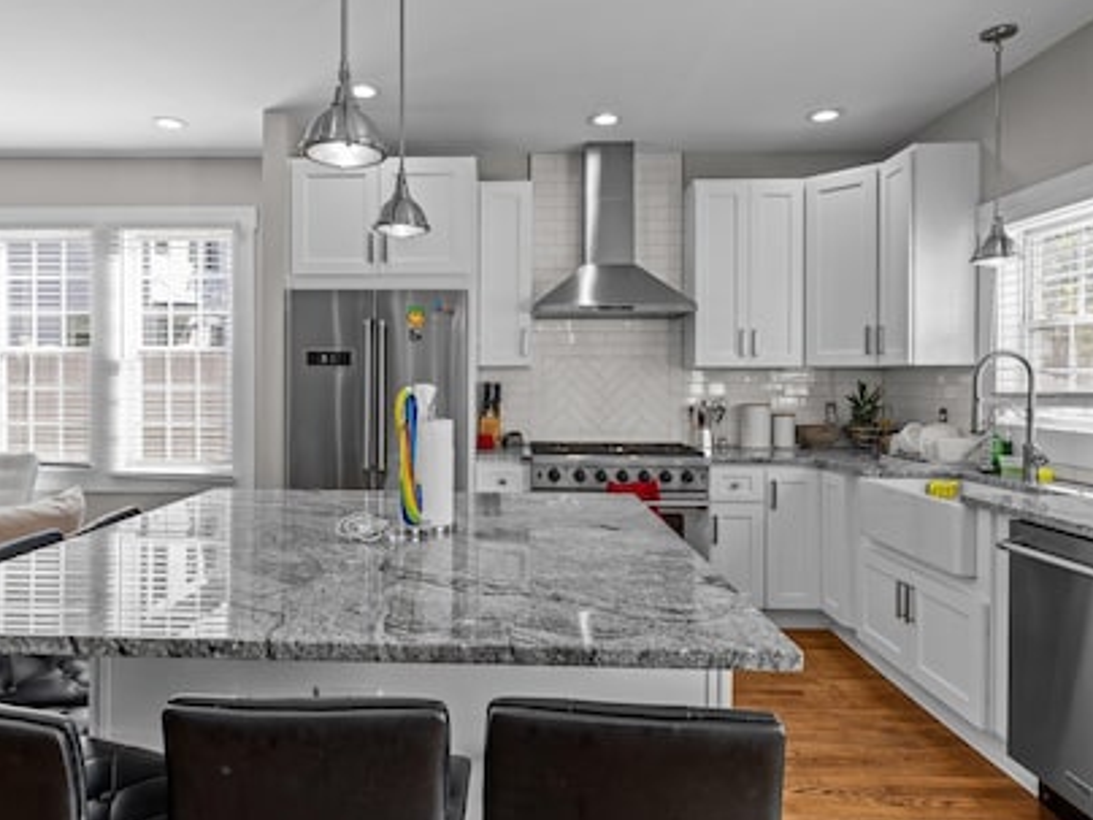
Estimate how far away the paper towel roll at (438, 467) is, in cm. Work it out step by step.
Edge pixels: (436, 418), (435, 529)
Actual span: about 26.4 cm
Apparent span = sqrt((436 - 435)^2 + (529 - 418)^2) = 111 px
Focal length: about 840 px
Depth = focal length * actual span / apparent span = 840 * 26.4 / 111 = 199.8 cm
